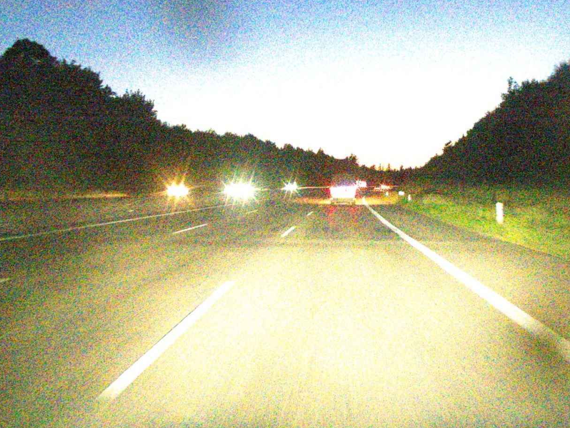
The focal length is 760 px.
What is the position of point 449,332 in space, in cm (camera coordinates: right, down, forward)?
(171, 117, 778)

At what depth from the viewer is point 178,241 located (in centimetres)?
1999

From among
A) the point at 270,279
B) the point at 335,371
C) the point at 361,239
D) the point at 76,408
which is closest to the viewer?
the point at 76,408

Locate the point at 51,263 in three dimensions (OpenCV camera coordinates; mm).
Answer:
(-4239, 855, 14262)

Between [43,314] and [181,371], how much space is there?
3415 mm

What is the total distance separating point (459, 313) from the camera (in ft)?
29.5

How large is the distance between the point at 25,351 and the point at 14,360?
9.5 inches

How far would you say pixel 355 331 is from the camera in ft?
25.9

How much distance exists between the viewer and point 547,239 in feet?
65.5

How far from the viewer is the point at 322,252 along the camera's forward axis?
16.9 metres

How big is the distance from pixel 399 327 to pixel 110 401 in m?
3.61

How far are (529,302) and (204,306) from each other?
4292 mm

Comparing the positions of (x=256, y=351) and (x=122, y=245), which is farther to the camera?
(x=122, y=245)

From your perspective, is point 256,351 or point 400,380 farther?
point 256,351

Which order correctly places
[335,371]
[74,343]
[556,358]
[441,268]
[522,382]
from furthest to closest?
[441,268] > [74,343] > [556,358] > [335,371] > [522,382]

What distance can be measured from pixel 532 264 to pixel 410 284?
426 centimetres

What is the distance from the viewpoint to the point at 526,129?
2183 inches

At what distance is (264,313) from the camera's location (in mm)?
8940

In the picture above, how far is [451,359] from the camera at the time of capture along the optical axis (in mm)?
6627

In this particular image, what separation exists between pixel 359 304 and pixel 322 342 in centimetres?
219

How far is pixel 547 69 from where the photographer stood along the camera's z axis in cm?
5930

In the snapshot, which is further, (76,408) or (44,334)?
(44,334)

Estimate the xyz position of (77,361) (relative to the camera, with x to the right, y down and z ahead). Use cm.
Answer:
(-173, 118, 660)
